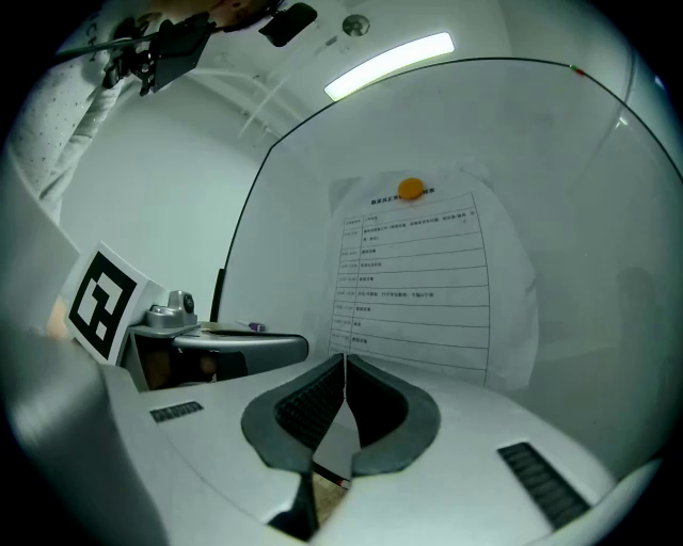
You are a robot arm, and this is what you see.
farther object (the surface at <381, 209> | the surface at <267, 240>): The surface at <267, 240>
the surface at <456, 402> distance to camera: 106 mm
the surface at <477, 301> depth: 113 mm
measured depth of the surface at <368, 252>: 184 mm
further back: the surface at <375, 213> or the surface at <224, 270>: The surface at <224, 270>
